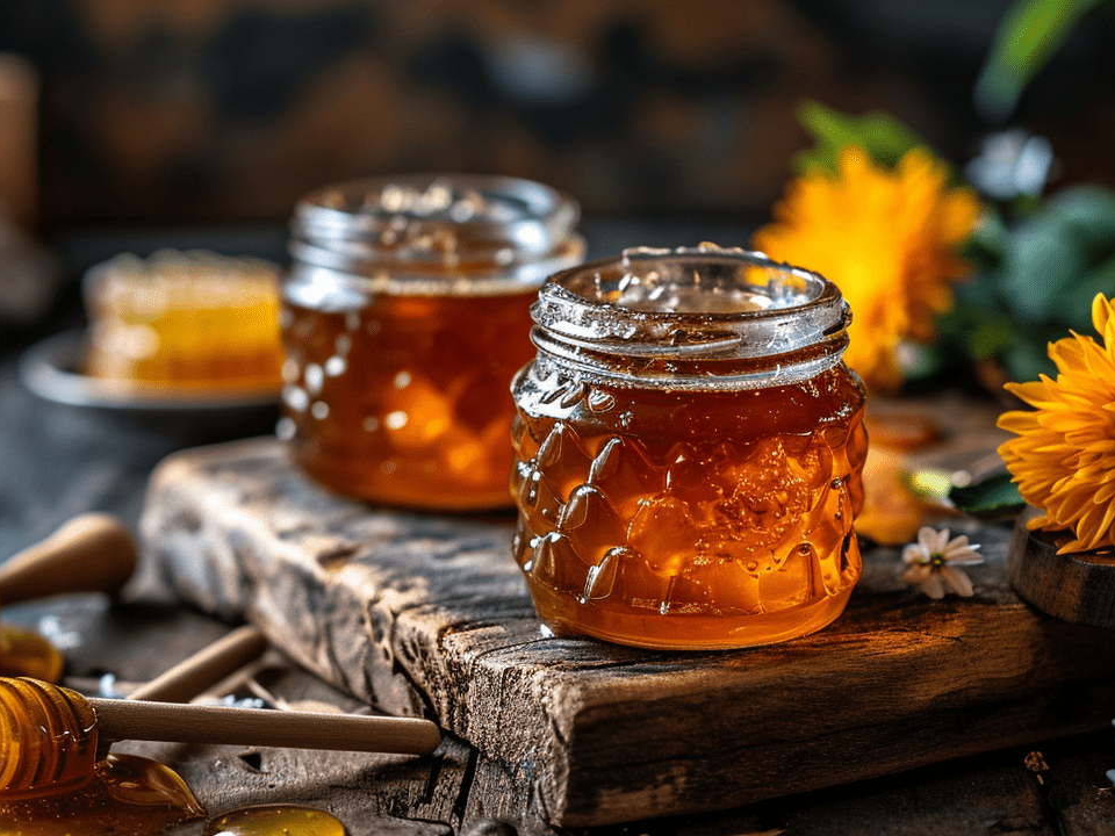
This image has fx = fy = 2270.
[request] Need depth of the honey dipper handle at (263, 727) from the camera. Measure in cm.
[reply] 53.8 centimeters
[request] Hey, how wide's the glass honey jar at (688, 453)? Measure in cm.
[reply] 8.1 centimeters
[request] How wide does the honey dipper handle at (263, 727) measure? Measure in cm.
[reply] 0.7 centimeters
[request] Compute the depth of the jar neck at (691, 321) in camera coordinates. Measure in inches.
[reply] 20.3 inches
